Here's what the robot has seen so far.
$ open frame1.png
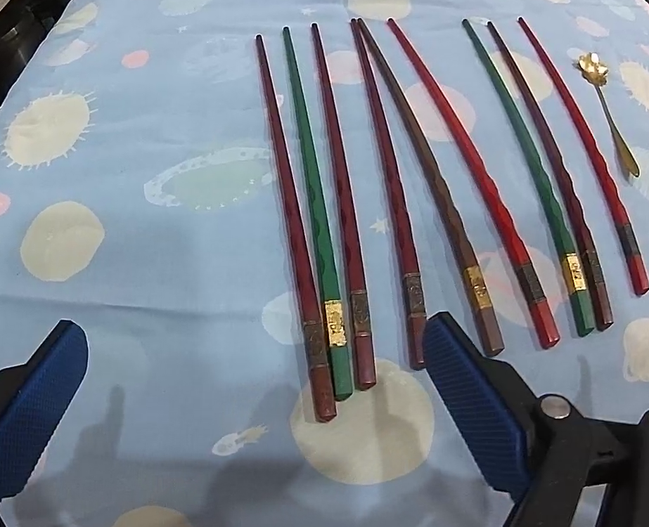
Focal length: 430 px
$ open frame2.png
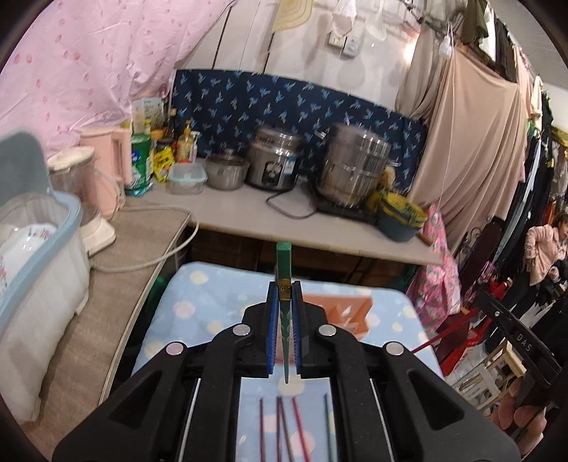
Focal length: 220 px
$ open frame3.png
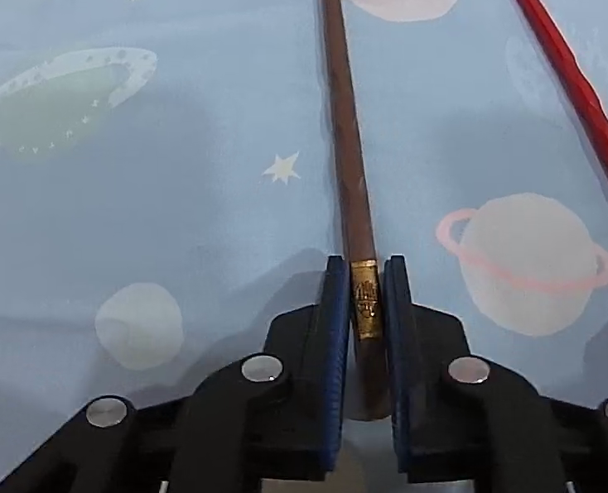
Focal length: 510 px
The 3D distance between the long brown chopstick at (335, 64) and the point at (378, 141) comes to 30 millimetres.
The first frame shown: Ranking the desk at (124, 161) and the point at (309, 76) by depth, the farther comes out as the point at (309, 76).
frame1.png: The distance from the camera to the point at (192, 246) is 189 millimetres.
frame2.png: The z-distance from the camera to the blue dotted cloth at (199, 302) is 439 millimetres.
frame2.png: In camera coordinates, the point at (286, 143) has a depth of 837 millimetres.
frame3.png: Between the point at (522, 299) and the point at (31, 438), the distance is 140 millimetres.
